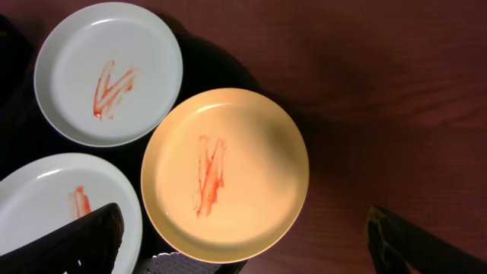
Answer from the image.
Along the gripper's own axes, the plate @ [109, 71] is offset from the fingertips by 17.1cm left, 1.6cm up and 24.8cm forward.
